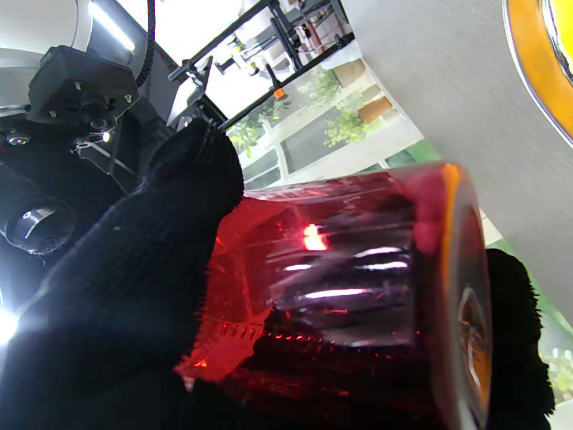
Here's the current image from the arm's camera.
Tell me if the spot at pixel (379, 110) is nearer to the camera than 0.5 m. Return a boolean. false
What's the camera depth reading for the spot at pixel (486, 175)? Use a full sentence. The spot at pixel (486, 175) has a depth from the camera of 0.404 m.
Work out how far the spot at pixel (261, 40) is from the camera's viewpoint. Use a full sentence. The spot at pixel (261, 40) appears at a camera distance of 1.803 m.
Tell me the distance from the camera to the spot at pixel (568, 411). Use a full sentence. Seen from the camera, the spot at pixel (568, 411) lies at a depth of 0.338 m.
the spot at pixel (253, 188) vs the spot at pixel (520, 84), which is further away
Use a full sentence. Of the pair the spot at pixel (253, 188) and the spot at pixel (520, 84), the one farther out is the spot at pixel (253, 188).
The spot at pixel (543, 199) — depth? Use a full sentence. The distance between the lens and the spot at pixel (543, 199) is 0.288 m.
